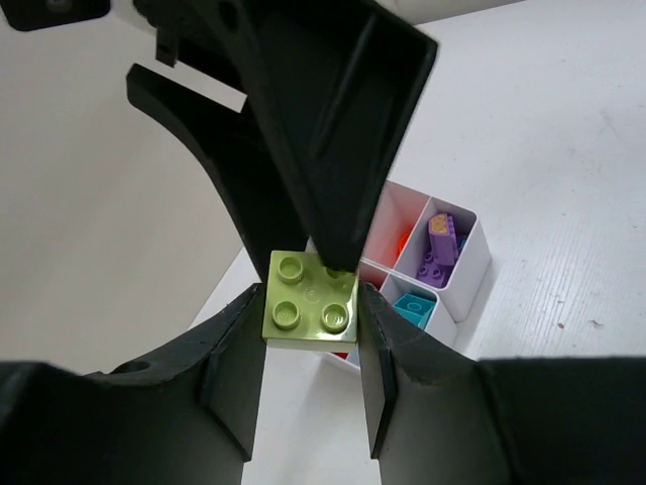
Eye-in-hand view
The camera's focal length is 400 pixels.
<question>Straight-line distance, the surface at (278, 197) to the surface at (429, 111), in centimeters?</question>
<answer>Roughly 52.8 cm</answer>
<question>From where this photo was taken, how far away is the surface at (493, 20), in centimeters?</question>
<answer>Roughly 68.7 cm</answer>
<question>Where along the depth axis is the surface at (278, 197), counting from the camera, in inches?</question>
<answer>Roughly 7.0 in</answer>
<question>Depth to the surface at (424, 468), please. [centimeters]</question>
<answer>Roughly 6.0 cm</answer>
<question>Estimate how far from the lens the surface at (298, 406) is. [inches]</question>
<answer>Roughly 17.7 in</answer>
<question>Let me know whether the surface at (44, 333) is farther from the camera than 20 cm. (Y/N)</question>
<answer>Y</answer>
